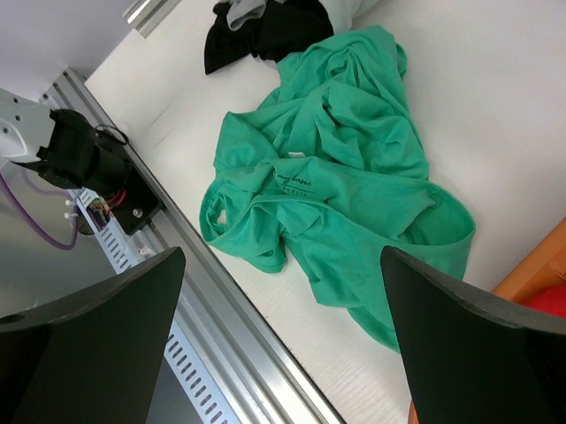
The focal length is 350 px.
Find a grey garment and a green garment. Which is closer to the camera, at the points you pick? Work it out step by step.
Grey garment: at (236, 13), depth ≈ 47.3 cm
Green garment: at (323, 168), depth ≈ 35.5 cm
Depths: 35.5 < 47.3
Closer: green garment
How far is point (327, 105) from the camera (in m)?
0.364
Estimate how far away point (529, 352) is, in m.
0.061
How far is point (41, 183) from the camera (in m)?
0.603
